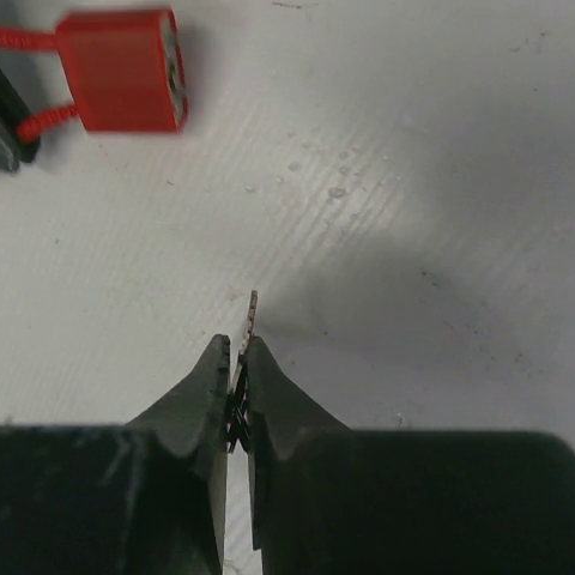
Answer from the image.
For the next grasp on the small red lock at x=120, y=54, shift left or shift right? Left
The small red lock at x=120, y=54 — how far ahead of the fingertips along the approach axis? No need to be exact. 0.05 metres
